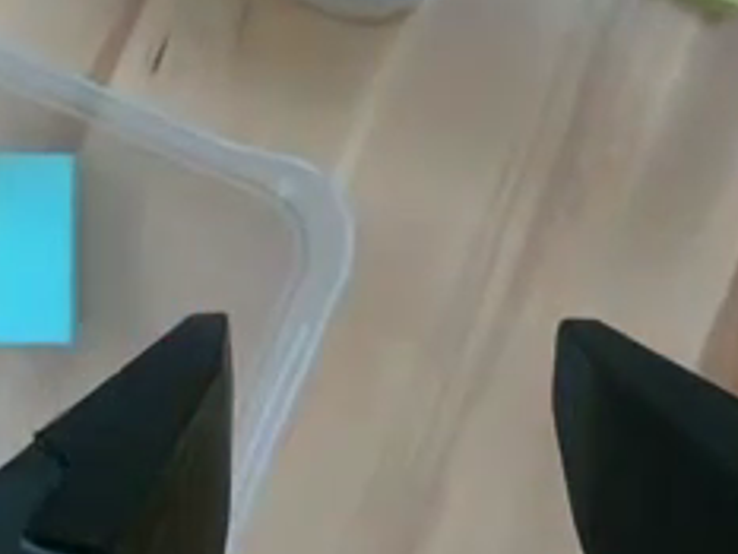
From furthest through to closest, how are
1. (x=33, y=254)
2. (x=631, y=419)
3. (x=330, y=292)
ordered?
(x=330, y=292), (x=33, y=254), (x=631, y=419)

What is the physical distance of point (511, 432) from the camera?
34.7 centimetres

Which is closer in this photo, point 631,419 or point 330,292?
point 631,419

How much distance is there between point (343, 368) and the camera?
0.34m

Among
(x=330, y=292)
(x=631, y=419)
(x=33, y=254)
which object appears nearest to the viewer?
(x=631, y=419)

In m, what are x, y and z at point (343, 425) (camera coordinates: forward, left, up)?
(0.345, 0.009, -0.049)

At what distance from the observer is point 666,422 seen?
8.2cm

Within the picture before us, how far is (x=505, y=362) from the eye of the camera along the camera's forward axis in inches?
13.65

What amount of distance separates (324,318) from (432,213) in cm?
5.0

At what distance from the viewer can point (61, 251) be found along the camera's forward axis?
1.041ft

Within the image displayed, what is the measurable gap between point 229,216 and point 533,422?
0.399 feet

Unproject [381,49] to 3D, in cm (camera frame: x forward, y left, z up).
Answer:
(34.2, -0.4, 7.7)

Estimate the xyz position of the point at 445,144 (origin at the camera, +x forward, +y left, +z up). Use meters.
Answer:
(0.344, -0.025, 0.045)

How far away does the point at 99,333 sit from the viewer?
1.112ft

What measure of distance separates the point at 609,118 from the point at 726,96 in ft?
0.14

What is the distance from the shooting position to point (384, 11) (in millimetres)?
327

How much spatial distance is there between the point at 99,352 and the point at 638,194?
187mm

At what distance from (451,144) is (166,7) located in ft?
0.35

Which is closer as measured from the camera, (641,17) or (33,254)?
(33,254)

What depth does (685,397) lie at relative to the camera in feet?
0.29

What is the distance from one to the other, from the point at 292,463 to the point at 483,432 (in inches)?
2.51

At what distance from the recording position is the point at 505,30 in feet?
1.13

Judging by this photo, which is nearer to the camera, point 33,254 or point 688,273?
point 33,254
